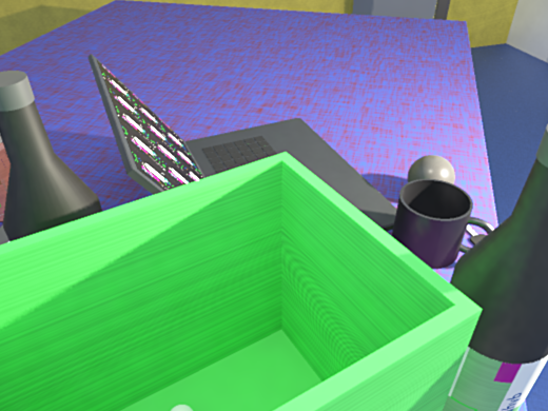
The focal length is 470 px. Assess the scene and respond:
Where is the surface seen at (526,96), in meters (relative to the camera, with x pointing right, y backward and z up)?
(1.360, -2.566, 0.588)

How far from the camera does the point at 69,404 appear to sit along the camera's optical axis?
1.320 feet

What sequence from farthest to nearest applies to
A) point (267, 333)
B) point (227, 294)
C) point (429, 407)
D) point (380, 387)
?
point (267, 333), point (227, 294), point (429, 407), point (380, 387)

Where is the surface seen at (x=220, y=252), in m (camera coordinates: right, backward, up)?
(-0.046, -0.405, -0.040)

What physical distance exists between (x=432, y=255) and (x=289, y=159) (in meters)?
0.283

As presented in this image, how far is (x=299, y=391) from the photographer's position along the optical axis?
45.8cm

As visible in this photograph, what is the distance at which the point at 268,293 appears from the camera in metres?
0.471

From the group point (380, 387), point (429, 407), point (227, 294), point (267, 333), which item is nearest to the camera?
point (380, 387)

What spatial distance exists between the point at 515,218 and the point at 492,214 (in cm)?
43.0

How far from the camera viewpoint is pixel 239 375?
0.472 m

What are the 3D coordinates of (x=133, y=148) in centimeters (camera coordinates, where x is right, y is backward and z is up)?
(-14.9, -49.7, 6.1)

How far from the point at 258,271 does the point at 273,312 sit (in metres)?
0.070

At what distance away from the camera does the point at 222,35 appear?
1.346 meters

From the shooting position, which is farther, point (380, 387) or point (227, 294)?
point (227, 294)

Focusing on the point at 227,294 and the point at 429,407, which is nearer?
the point at 429,407

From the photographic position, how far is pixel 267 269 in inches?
17.72

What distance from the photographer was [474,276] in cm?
30.8

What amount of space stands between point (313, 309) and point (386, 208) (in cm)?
29.1

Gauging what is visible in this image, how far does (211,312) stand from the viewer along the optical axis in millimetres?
439

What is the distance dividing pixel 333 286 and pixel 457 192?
29.9 cm

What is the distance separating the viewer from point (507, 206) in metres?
1.792

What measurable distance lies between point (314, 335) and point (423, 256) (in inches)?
8.27
